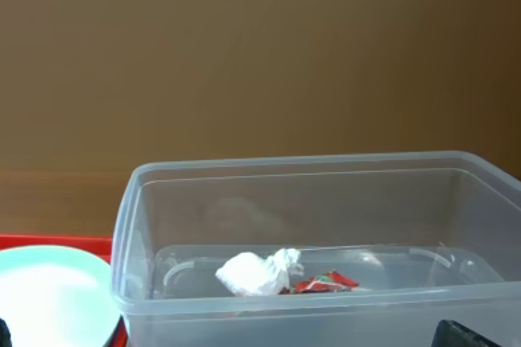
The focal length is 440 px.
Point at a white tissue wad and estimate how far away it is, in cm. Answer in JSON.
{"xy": [253, 276], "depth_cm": 36.0}
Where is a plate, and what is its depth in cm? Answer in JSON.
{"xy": [38, 287], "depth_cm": 38.6}
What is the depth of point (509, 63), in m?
0.54
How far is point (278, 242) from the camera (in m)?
0.43
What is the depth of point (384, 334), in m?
0.26
